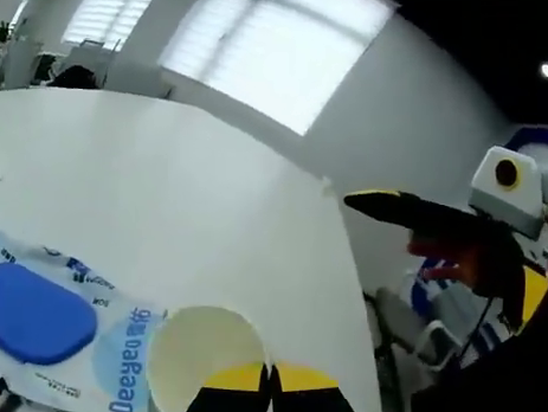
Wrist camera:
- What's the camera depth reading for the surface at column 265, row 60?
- ~196.6 cm
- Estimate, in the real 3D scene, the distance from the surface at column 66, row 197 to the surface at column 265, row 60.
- ~214.4 cm
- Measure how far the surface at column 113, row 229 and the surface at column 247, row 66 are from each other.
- ~216.3 cm
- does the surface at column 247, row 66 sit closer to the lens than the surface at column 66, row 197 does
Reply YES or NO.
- NO
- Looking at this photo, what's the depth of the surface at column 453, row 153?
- ~184.2 cm
